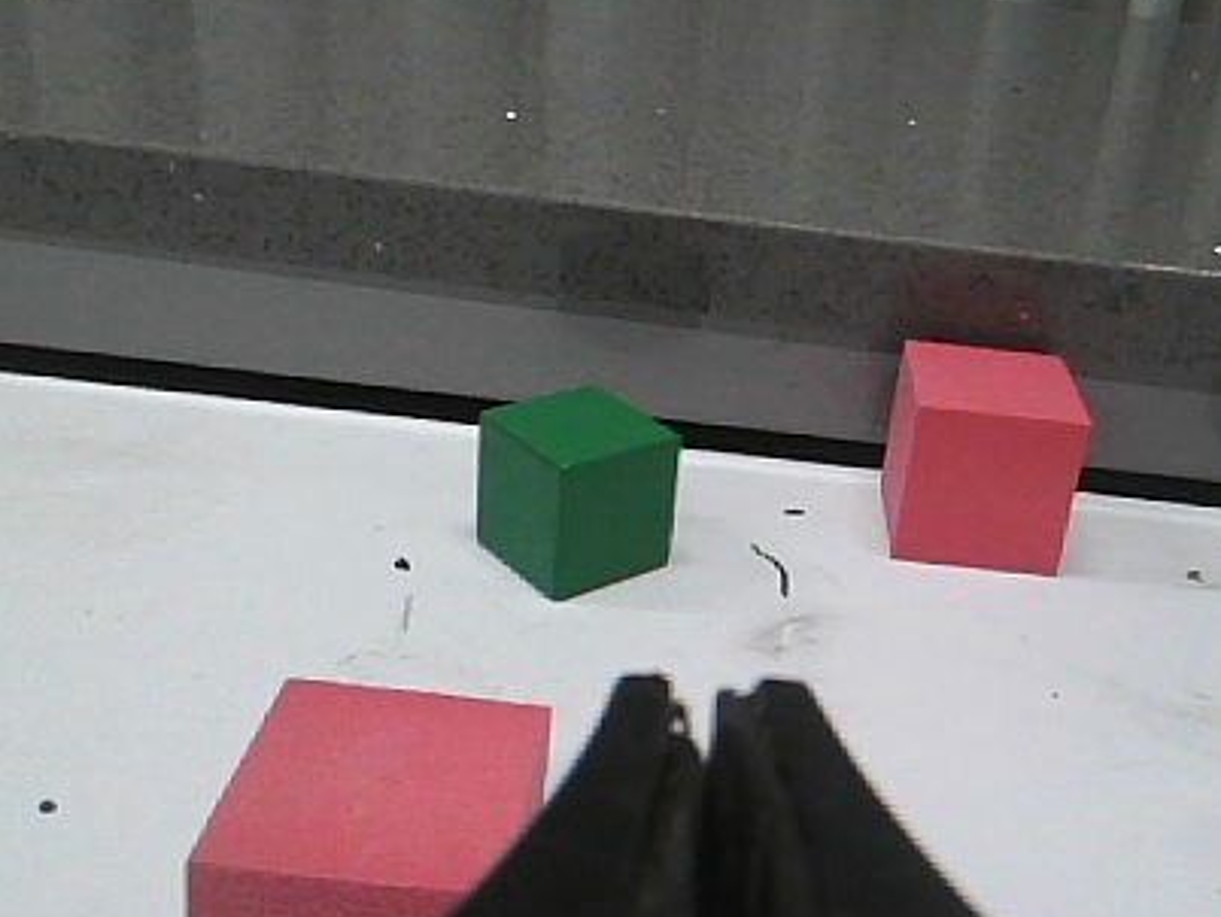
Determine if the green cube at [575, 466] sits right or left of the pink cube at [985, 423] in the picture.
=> left
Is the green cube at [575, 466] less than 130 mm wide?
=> Yes.
